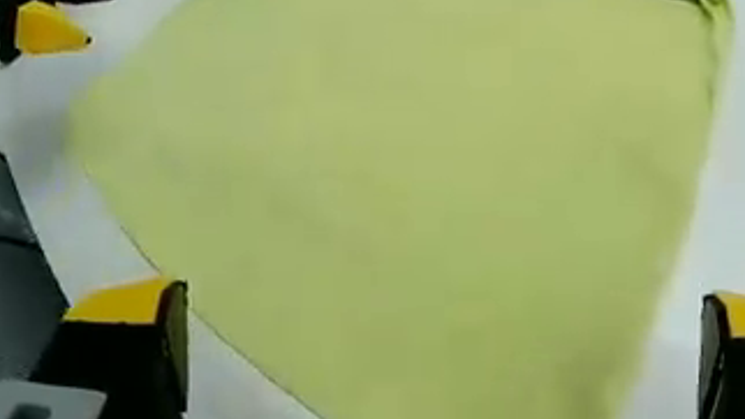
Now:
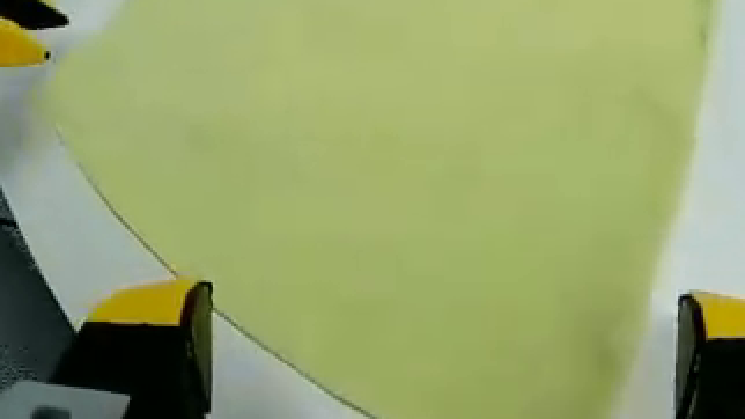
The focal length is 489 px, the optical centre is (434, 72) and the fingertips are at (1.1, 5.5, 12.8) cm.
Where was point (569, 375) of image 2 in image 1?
out of view
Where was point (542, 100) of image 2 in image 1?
[549, 159]
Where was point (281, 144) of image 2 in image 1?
[295, 190]
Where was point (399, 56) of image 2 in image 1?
[411, 110]
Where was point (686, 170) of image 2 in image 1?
[686, 225]
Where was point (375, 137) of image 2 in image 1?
[387, 189]
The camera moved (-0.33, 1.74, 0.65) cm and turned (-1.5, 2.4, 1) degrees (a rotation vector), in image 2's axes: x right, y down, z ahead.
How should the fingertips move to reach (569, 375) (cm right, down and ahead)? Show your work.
Match in image 1: out of view, so can't triangulate
Estimated depth ≈ 11.2 cm
Right of the camera ≈ 3.7 cm
Down from the camera ≈ 8.3 cm
From the fingertips = (right, down, depth) - fingertips = (3.7, 8.3, 11.2) - (1.1, 5.5, 12.8) = (2.6, 2.8, -1.6) cm
Between the fingers? no
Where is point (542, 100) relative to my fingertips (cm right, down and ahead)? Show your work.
Match in image 1: (549, 159)
Lens distortion: small
Corrected for the turn = (549, 159) rotated by (1.5, -2.4, -1) degrees = (529, 143)
Parallax in y = 143 - 100 = 43 px
Pixels from centre = 143 - 72 = 71 px
Depth = (focal length * move down - pixels from centre * move ahead) / parallax = (489 * 1.74 - 71 * 0.65) / 43 = (850.86 - 46.15) / 43 = 804.71 / 43 = 18.7 cm
Right of the camera = (x - centre x) * depth / focal length = (542 - 434) * 18.7 / 489 = 4.1 cm
Down from the camera = (y - centre y) * depth / focal length = (100 - 72) * 18.7 / 489 = 1.1 cm
From the fingertips = (right, down, depth) - fingertips = (4.1, 1.1, 18.7) - (1.1, 5.5, 12.8) = (3.0, -4.4, 5.9) cm
Between the fingers? no
